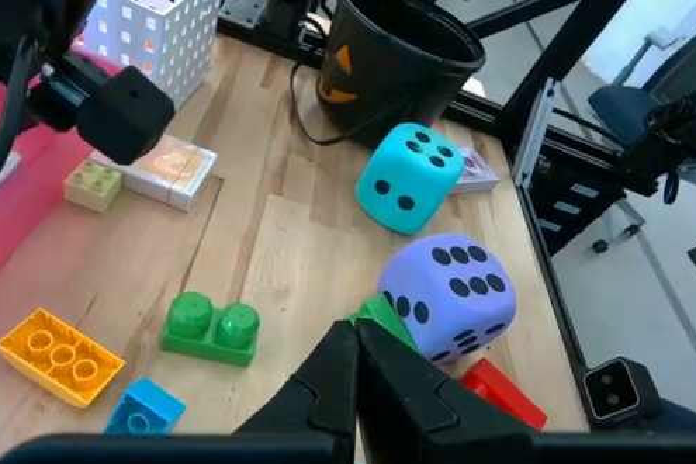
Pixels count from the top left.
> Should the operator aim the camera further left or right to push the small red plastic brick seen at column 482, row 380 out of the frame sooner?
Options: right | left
left
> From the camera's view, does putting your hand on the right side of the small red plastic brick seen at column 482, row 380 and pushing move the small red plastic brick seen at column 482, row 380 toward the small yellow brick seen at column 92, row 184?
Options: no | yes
yes
